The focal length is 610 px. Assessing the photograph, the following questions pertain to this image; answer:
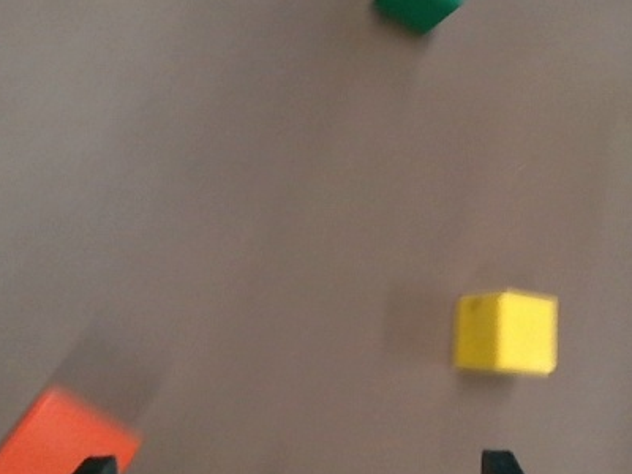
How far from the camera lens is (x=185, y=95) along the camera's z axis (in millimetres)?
385

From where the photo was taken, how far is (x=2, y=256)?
12.79 inches

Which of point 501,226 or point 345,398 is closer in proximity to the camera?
point 345,398

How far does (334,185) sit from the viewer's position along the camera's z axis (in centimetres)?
41.9

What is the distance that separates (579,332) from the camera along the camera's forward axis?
49.4 cm

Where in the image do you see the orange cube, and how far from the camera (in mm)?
(54,457), 280 mm

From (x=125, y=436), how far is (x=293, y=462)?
11.8cm

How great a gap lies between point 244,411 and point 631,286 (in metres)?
0.368

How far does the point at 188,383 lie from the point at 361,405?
0.375 ft

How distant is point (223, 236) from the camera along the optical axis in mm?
379

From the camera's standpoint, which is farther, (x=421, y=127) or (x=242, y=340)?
(x=421, y=127)

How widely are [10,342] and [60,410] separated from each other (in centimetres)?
5.9

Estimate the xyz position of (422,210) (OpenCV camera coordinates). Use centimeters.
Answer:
(7.9, -1.9, 44.8)

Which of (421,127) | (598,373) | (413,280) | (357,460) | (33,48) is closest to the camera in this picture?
(33,48)

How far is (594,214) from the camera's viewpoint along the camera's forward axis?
0.528m

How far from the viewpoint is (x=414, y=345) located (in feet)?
1.391

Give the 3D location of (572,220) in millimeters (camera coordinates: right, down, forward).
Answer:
(220, -14, 514)

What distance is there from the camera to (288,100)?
41.6 cm
